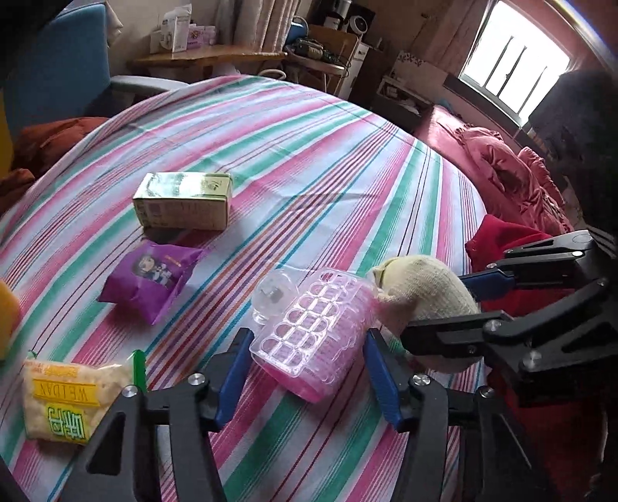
Q: Camera distance of pixel (389, 105)?
A) 3.70 metres
B) 1.79 metres
A: B
Q: In terms of distance from the camera, does pixel (427, 156) exceed pixel (421, 103)?
A) Yes
B) No
A: B
Q: Verify: pixel (429, 89) has smaller depth from the camera than pixel (213, 182).
A) No
B) Yes
A: A
Q: Does pixel (226, 175) lie beyond 0.09 metres of the camera?
A) No
B) Yes
A: B
Q: Find the distance between pixel (226, 175) and pixel (427, 156).
A) 1.67 metres
B) 0.39 metres
C) 0.63 metres
D) 1.02 metres
A: B
Q: How far does pixel (332, 83) lie from the point of view of this shot?
A) 1.39 metres
B) 0.78 metres
C) 2.49 metres
D) 4.45 metres
A: A
Q: What's the spatial distance between pixel (213, 182) and pixel (429, 89)?
A) 1.24 metres
B) 2.54 metres
A: B
Q: Could you tell me how far apart pixel (421, 103) and pixel (332, 83) really are?
A) 6.62 metres
B) 3.49 metres
C) 0.97 metres
D) 1.84 metres
A: C
